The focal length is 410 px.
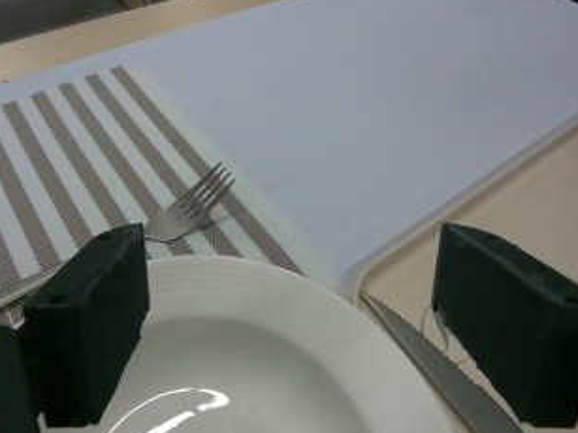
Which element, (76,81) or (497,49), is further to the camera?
(497,49)

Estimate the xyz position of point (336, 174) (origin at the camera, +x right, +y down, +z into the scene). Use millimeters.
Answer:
(33, -30, 298)

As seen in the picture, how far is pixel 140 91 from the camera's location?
330 mm

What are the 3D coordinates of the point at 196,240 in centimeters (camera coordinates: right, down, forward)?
(-5.7, 1.5, 24.9)

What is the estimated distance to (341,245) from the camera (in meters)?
0.260

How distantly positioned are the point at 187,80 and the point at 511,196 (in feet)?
0.880

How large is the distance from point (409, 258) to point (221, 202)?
12.4 cm

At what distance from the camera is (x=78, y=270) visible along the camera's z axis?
6.8 cm

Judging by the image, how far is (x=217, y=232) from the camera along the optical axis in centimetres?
25.4

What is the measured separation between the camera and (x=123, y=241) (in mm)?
76

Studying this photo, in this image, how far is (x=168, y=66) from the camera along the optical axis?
1.163 ft

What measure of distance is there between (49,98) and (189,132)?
0.390 ft

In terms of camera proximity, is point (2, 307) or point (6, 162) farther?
point (6, 162)

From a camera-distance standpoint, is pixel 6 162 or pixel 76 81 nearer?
pixel 6 162

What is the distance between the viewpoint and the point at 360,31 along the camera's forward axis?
42.7cm

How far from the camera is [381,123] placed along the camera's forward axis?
33.8cm

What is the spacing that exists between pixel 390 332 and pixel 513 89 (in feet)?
0.940

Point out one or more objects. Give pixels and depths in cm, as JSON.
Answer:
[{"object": "knife", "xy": [435, 369], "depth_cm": 21.2}, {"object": "plate", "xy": [255, 351], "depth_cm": 19.3}, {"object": "fork", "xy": [183, 217], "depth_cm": 25.6}]
